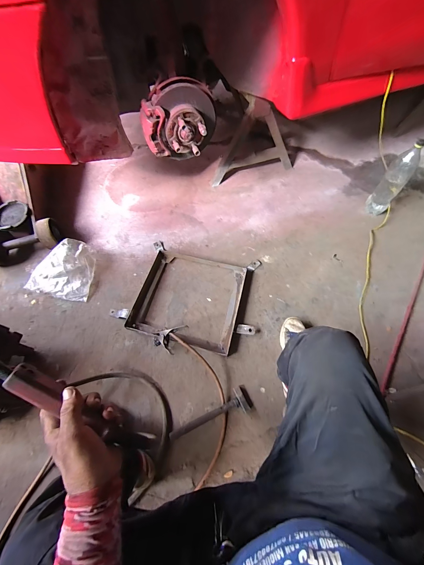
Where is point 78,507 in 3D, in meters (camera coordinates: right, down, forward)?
(-0.149, 0.250, 0.264)

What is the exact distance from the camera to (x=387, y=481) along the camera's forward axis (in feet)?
1.08

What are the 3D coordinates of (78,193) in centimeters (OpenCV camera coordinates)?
(-74.8, -50.2, 133.1)

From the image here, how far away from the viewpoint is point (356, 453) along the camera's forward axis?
13.51 inches

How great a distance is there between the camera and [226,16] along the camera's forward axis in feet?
2.61

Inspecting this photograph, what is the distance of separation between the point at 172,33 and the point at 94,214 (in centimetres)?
81.8

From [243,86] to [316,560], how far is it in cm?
133.7

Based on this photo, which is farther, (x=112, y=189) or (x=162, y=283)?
(x=112, y=189)

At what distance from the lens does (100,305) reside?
1.00 metres

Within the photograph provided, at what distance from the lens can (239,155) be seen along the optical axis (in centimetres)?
123.0

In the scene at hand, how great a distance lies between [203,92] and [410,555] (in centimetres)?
112.3

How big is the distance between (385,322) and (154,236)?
104.1 cm

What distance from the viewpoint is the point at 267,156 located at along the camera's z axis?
4.151 feet

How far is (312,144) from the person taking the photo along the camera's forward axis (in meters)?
1.50

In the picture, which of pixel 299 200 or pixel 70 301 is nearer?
pixel 70 301

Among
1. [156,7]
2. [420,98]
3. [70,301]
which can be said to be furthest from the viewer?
[420,98]

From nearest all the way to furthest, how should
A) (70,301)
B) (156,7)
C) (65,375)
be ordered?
(156,7)
(65,375)
(70,301)

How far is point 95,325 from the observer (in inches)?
37.67

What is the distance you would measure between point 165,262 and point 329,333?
793 millimetres

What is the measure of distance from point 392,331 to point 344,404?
71.1 cm

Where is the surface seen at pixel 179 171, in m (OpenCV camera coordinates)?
(-0.188, -0.642, 1.368)

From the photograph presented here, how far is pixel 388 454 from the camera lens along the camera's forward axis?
334 millimetres

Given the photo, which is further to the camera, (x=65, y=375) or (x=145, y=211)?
(x=145, y=211)
